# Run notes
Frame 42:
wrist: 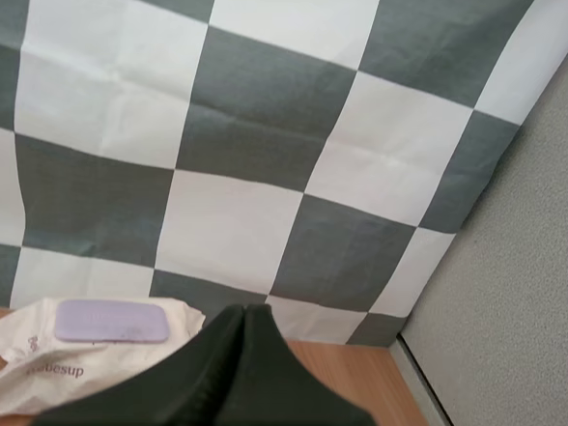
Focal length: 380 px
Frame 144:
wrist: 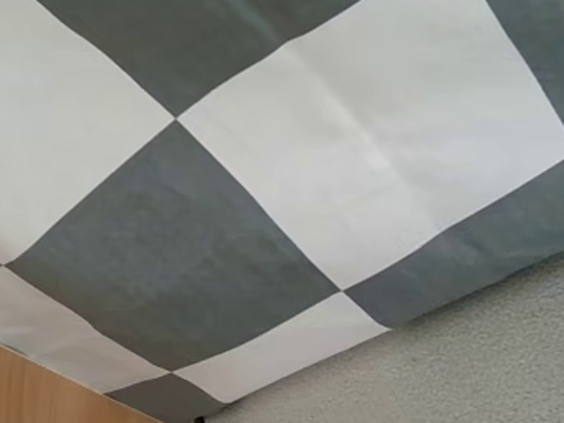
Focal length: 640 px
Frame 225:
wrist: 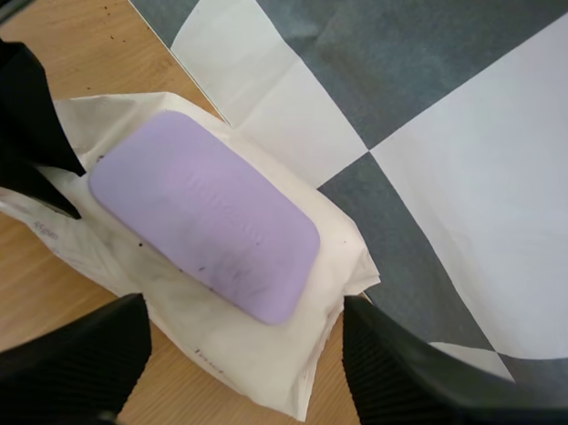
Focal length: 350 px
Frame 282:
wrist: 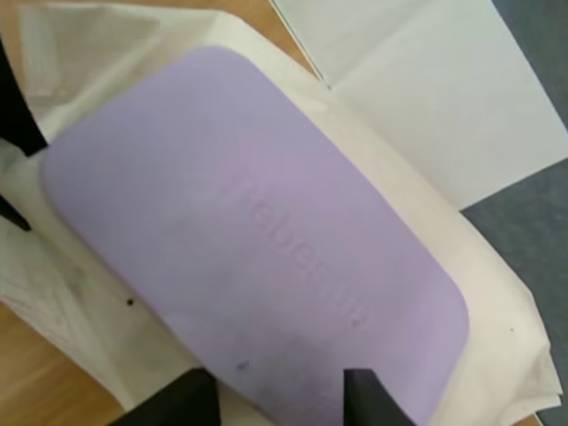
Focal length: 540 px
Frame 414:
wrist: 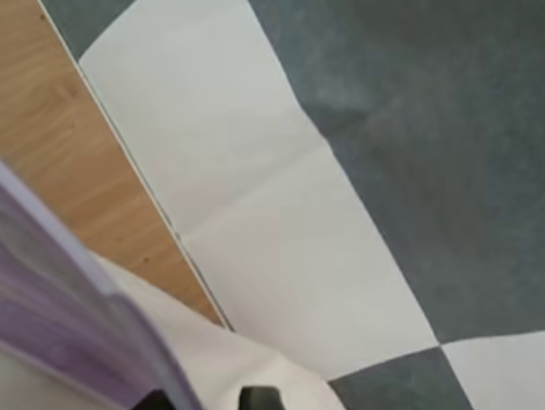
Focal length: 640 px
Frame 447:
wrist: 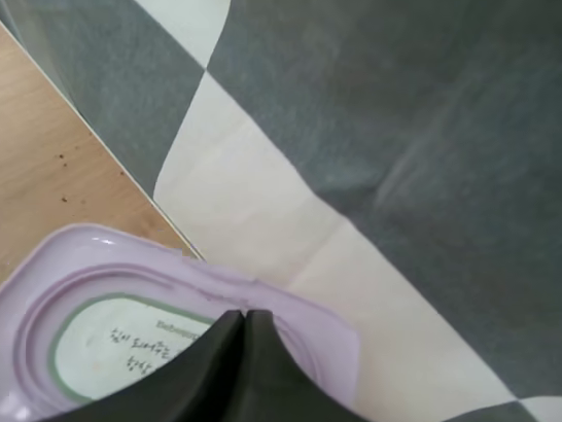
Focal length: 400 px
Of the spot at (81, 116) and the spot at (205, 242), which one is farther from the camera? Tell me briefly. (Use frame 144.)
The spot at (205, 242) is farther.
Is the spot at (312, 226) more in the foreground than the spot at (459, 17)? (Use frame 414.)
no
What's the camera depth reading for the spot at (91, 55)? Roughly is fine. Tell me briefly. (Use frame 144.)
About 32 cm from the camera.
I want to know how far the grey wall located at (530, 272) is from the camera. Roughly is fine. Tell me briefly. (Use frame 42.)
The depth is 42 cm.
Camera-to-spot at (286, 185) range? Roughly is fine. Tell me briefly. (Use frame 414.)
Estimated at 22 cm.
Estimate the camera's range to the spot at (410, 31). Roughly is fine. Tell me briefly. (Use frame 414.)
The depth is 17 cm.
